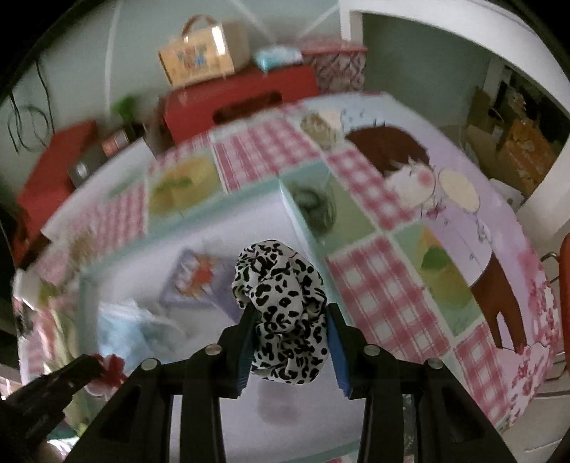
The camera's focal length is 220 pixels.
Which of the surface at column 129, row 131 or the surface at column 411, row 220 is the shorter distance from the camera?
the surface at column 411, row 220

Please tell me the depth of the surface at column 123, row 274 as seen from the camera. No need to be exact.
21 cm

What depth does the camera see the surface at column 109, row 218 at? No need to be exact.
26 cm

Judging by depth only, is the surface at column 352, row 395 nearer to the viewer than the surface at column 330, row 101? Yes or no?
yes

